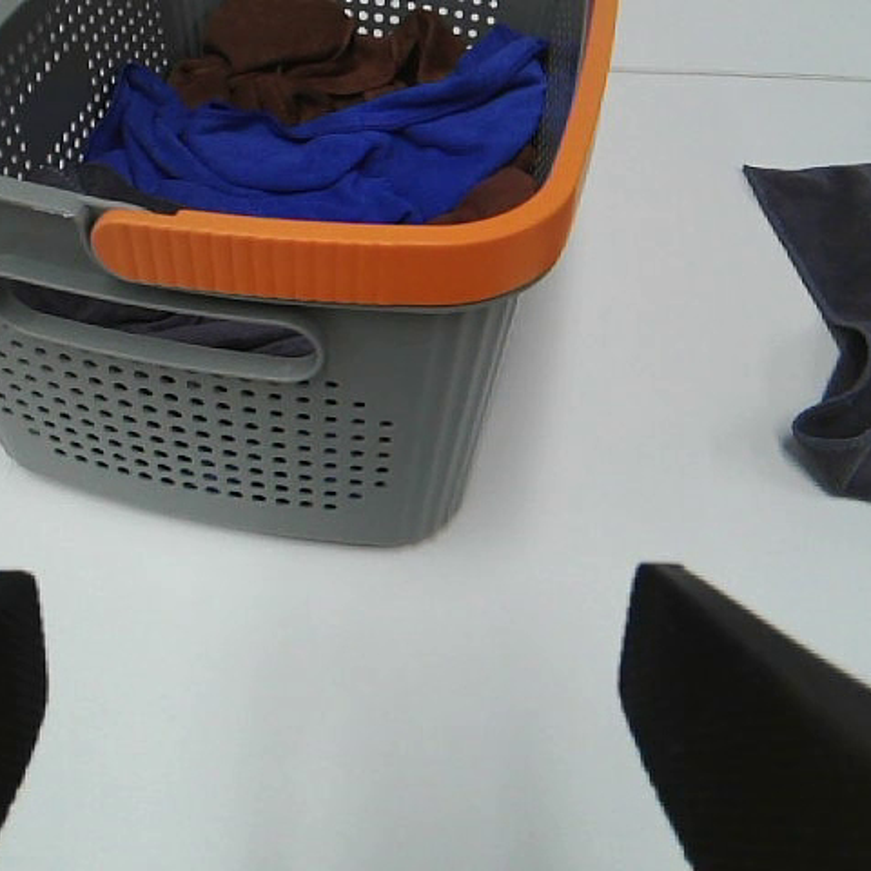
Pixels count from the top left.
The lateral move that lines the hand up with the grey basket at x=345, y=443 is 8 millimetres to the right.
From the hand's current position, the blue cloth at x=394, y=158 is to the right.
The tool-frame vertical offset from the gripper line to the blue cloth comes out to 16 millimetres up.
